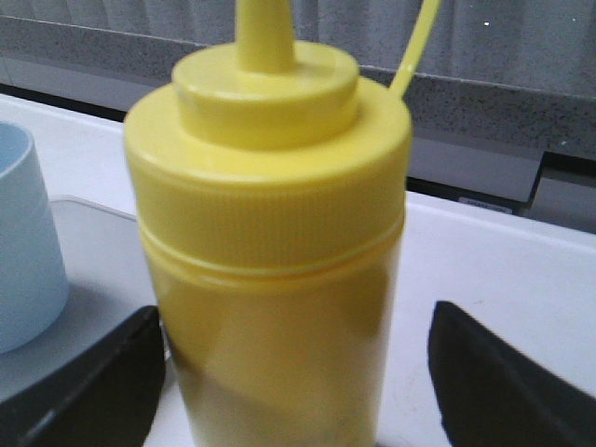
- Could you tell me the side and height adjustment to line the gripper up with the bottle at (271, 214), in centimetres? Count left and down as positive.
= (+0.7, -4.3)
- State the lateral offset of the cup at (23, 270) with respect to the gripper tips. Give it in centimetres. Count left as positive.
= +11.2
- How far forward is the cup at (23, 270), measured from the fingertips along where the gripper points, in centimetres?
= 6.6
